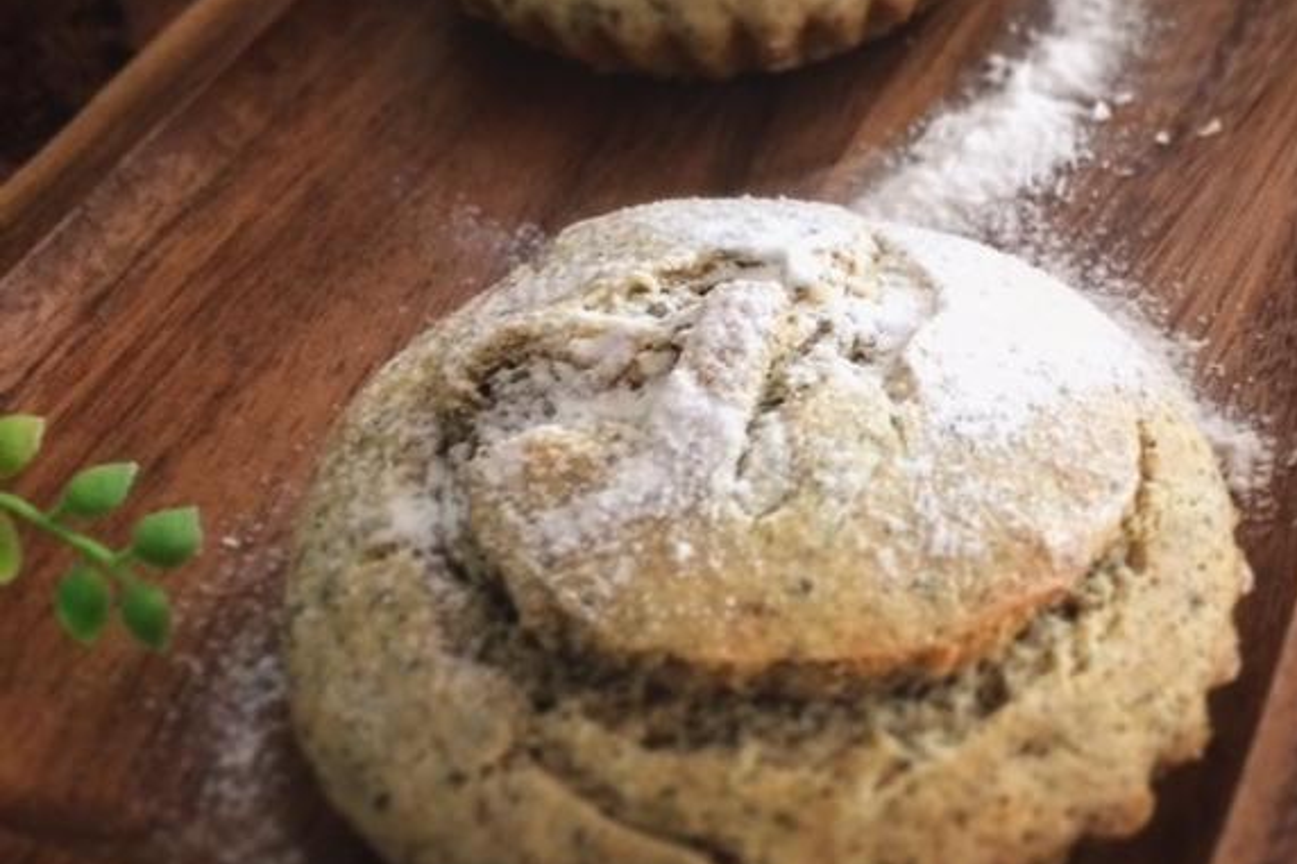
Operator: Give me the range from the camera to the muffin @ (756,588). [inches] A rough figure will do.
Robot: approximately 11 in
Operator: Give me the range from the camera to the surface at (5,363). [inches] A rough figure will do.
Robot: approximately 13 in
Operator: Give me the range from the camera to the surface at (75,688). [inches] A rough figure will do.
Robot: approximately 12 in
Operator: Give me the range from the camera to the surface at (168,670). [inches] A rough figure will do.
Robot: approximately 12 in
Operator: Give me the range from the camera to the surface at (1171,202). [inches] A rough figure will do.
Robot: approximately 13 in
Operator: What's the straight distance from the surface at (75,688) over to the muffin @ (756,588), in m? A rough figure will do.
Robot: approximately 0.07 m
